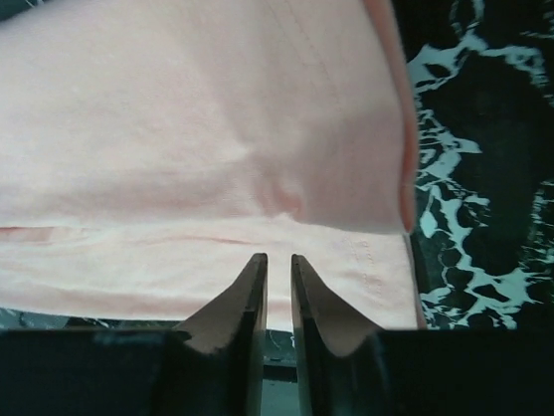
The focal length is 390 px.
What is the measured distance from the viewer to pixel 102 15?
0.452 ft

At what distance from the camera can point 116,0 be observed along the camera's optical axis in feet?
0.434

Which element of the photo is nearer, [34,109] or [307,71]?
[307,71]

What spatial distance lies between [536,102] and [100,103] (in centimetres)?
16.5

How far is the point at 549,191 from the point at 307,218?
9.2cm

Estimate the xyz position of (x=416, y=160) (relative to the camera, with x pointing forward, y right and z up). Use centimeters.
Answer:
(14.4, 5.2, 1.8)

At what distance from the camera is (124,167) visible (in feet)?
0.643

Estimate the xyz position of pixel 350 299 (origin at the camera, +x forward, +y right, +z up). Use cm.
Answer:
(21.2, 4.0, -5.0)

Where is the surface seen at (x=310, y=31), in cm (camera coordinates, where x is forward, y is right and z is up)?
(11.9, 1.0, 5.4)

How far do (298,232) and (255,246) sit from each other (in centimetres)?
3.1

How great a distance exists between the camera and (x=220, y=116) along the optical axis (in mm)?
156

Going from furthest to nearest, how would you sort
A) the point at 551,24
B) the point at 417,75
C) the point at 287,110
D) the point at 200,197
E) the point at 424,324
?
the point at 424,324
the point at 200,197
the point at 287,110
the point at 417,75
the point at 551,24

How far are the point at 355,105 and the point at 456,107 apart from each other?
0.032 m

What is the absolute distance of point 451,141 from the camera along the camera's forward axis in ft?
0.443

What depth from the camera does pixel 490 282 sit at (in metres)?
0.180

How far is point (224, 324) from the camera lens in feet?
0.273

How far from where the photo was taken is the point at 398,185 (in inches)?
5.88

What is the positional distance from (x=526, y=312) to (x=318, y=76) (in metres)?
0.155

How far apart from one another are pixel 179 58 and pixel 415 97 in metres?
0.084

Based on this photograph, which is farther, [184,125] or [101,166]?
[101,166]

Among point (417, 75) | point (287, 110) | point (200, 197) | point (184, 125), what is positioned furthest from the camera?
point (200, 197)

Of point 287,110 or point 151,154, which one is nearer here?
point 287,110

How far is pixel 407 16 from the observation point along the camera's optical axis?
111 mm
